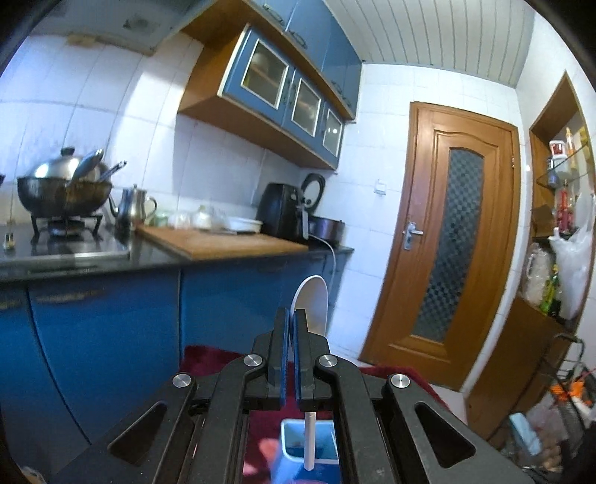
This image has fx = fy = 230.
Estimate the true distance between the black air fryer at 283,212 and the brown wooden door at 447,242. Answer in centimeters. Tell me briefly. Estimated: 102.3 centimeters.
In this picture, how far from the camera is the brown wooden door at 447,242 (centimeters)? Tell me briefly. It's about 120.3 centimeters away.
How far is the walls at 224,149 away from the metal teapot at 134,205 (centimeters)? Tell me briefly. About 57.9 centimeters.
